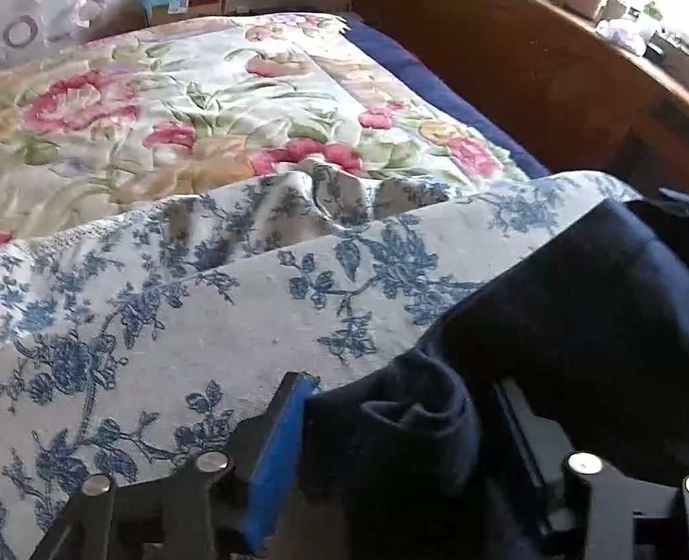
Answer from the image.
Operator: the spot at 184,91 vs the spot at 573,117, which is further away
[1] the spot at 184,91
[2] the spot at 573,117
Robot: 2
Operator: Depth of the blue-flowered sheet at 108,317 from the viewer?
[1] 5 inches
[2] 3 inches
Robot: 1
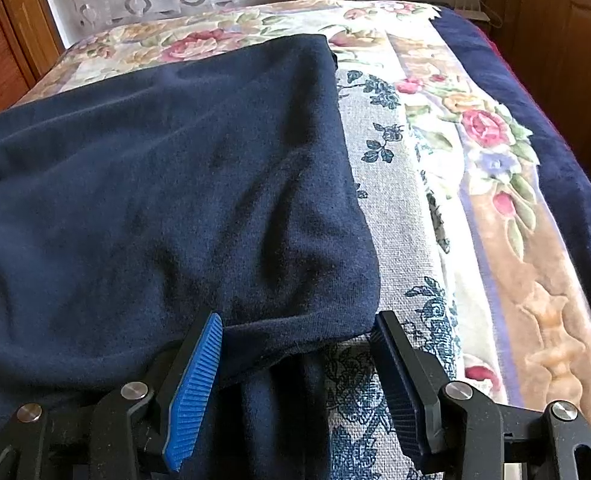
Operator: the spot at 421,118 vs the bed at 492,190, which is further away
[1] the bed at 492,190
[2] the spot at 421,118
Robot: 2
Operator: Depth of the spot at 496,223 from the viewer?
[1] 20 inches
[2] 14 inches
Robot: 1
